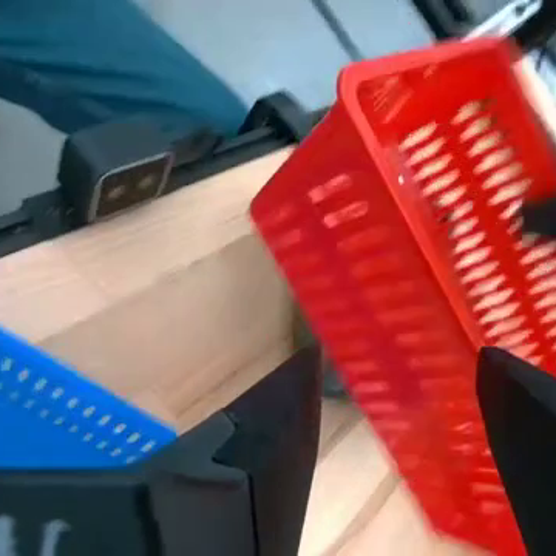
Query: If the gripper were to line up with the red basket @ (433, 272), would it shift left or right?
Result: right
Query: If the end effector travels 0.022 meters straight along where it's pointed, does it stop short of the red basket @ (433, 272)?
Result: yes
